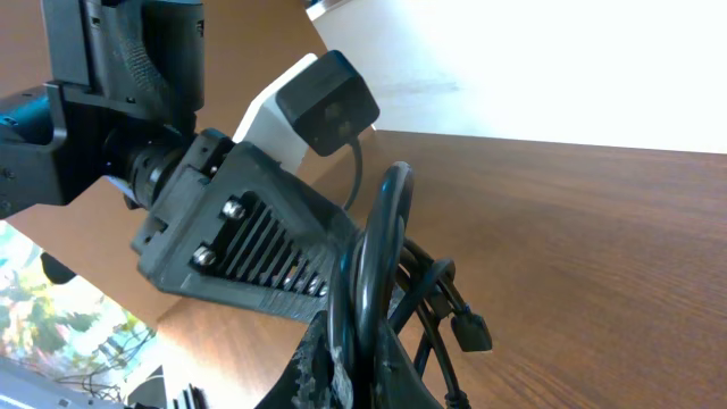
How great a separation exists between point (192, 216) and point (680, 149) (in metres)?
0.643

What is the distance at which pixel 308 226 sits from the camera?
0.440ft

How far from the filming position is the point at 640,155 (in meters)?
0.546

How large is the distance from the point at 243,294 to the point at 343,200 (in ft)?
2.521

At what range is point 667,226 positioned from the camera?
17.39 inches

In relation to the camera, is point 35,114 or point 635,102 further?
point 635,102

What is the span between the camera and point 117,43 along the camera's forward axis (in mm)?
172

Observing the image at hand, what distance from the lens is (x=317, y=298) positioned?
0.431 ft

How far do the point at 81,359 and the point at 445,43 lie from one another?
9.086 feet

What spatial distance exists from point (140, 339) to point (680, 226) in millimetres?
2835

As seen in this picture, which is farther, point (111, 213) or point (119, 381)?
point (119, 381)

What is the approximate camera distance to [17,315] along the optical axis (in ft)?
6.769

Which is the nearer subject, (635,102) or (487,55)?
(635,102)

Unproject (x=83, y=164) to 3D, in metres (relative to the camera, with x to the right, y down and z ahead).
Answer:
(-0.152, -0.021, 0.200)

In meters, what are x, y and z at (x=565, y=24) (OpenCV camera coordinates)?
(0.290, -0.253, 0.519)

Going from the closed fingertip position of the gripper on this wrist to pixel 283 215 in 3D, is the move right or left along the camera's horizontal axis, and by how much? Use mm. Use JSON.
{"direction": "left", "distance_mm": 28}

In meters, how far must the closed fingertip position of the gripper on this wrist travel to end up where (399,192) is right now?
0.039

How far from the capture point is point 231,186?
0.141m

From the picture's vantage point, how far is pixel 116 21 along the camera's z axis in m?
0.167

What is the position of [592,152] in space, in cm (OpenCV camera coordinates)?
(38.1, -8.2, 60.1)

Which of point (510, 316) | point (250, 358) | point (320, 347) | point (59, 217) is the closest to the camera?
point (320, 347)

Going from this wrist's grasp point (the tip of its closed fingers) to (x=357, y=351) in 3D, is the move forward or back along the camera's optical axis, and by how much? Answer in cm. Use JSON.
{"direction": "back", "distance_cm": 2.0}

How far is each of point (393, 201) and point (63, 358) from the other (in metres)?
2.950

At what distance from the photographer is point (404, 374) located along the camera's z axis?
64 millimetres

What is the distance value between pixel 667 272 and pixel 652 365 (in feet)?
0.372

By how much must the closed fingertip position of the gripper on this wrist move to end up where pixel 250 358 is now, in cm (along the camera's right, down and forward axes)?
(-19.2, 23.6, 54.5)

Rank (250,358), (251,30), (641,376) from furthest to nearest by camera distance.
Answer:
(251,30) > (250,358) > (641,376)
